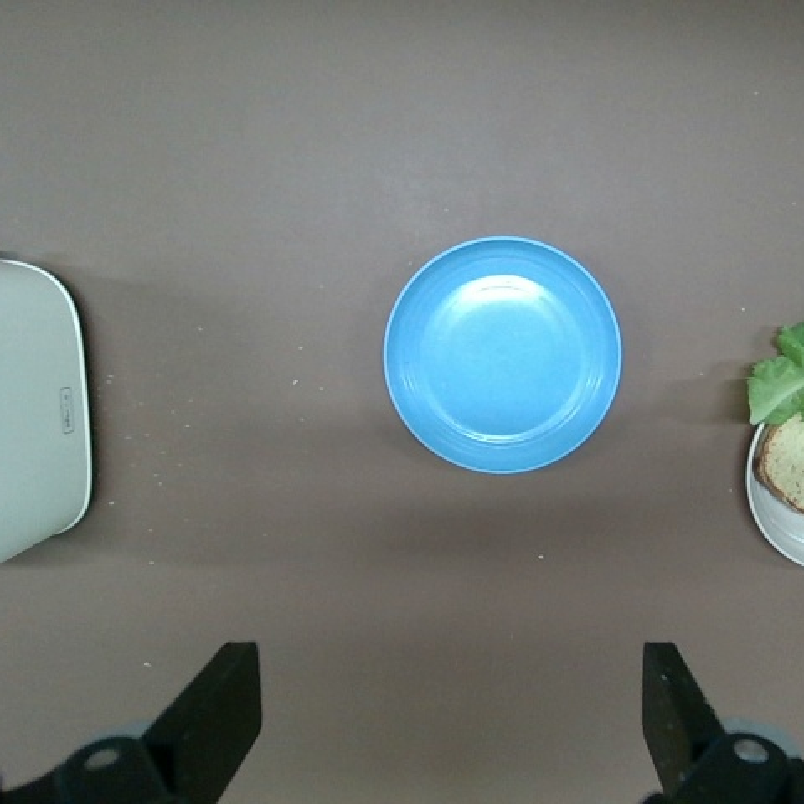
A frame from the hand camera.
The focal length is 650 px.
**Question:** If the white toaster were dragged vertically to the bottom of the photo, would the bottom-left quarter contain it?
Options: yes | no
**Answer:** yes

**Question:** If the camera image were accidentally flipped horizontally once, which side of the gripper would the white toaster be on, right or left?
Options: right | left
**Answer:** right

